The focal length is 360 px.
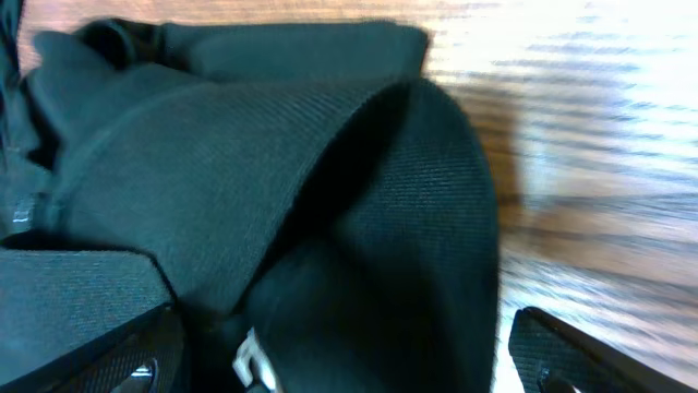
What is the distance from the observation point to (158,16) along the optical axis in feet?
0.657

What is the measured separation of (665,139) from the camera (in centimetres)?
9.9

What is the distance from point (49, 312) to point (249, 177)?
7.4 centimetres

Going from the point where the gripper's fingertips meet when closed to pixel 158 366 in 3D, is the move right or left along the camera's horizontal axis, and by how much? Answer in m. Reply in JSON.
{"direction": "left", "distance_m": 0.044}

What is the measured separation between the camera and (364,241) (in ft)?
0.322

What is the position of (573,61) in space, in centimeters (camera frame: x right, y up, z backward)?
(7.0, 4.1, -10.8)

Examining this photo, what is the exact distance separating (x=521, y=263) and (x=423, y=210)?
0.177 ft

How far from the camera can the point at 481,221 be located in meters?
0.091

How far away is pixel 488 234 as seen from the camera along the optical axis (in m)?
0.091

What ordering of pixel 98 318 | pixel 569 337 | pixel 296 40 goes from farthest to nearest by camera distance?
pixel 296 40, pixel 98 318, pixel 569 337

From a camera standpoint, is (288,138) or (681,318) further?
(681,318)

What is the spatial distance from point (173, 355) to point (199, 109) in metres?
0.065

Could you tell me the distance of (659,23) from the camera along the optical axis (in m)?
0.097

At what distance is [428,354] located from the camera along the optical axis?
0.090m

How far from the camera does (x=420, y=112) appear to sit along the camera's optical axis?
0.275 ft

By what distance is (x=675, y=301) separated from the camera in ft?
0.337

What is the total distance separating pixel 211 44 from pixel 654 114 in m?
0.178

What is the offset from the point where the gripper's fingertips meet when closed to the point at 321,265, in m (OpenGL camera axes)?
(-0.007, 0.015, -0.002)

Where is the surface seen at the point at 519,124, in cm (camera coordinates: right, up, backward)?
(5.8, 2.3, -11.7)

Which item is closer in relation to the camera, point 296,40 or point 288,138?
point 288,138

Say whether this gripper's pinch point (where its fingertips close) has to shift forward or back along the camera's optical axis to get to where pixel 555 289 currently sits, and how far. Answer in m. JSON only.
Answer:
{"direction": "forward", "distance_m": 0.023}

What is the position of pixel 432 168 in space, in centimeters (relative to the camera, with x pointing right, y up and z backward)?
(2.2, 0.7, -8.9)

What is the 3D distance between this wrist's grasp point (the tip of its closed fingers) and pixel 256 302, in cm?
2.5

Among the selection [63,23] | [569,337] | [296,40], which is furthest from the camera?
[63,23]

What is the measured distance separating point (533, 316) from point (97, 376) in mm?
94

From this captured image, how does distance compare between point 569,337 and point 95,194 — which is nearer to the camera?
point 569,337

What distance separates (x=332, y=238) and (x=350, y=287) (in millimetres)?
15
